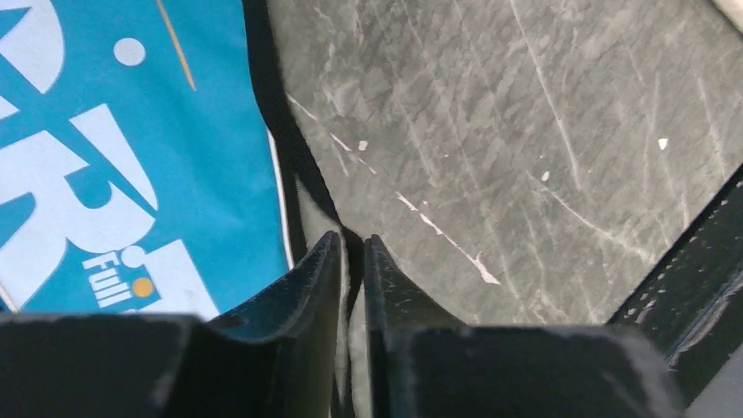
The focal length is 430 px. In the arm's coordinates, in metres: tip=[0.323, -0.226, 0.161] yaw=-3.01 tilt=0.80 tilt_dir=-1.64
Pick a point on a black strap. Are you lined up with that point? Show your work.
Black strap: pixel (264, 64)
Where the gripper would land if lowered vertically: (320, 191)
Gap right in the image ≈ -0.035 m
Gap up in the image ≈ 0.082 m
Image right, in the arm's axes = (cos(yaw), sin(yaw)) = (cos(-3.01), sin(-3.01)) = (-0.991, -0.131)
Image up, in the arm's axes = (-sin(yaw), cos(yaw)) = (0.131, -0.991)
Move = gap right · image right + gap up · image up = -0.035 · (-0.991, -0.131) + 0.082 · (0.131, -0.991) = (0.045, -0.077) m
Goal = tip + move = (0.323, -0.226) + (0.045, -0.077) = (0.368, -0.303) m
Distance to move = √(0.045² + (-0.077)²) = 0.089 m
Lined up (within 0.02 m)? 0.089 ≥ 0.02, so no
